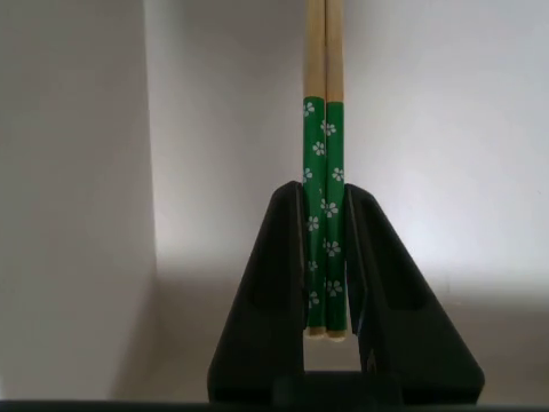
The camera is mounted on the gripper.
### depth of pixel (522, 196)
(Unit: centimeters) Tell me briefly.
Roughly 24 cm from the viewpoint.

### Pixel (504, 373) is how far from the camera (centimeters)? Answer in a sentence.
That's 27 cm.

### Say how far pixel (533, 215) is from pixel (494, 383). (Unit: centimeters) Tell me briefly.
Estimated: 12 cm.

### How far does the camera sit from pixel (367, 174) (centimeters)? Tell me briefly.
24 cm, roughly.

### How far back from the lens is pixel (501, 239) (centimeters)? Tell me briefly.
Somewhere near 25 cm.

